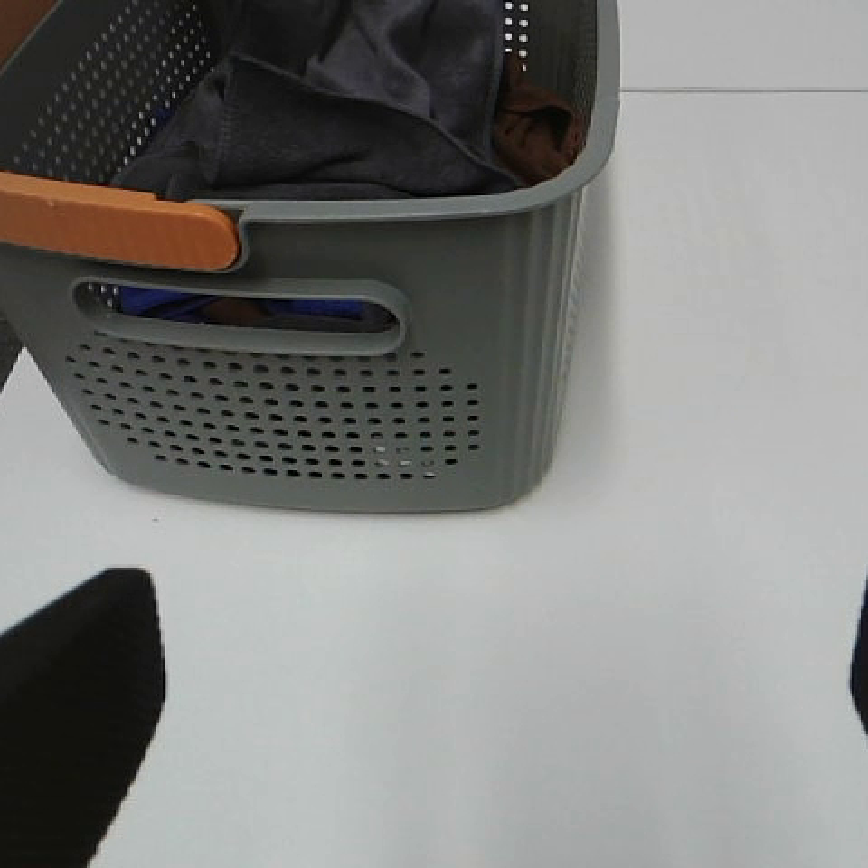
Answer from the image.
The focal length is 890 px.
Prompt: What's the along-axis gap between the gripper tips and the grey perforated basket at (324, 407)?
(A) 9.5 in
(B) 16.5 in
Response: A

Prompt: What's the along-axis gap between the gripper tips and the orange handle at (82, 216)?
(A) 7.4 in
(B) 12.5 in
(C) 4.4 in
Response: A

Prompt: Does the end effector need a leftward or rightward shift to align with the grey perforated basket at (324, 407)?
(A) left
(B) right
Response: A

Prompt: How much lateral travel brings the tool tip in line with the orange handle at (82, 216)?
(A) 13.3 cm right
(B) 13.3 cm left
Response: B

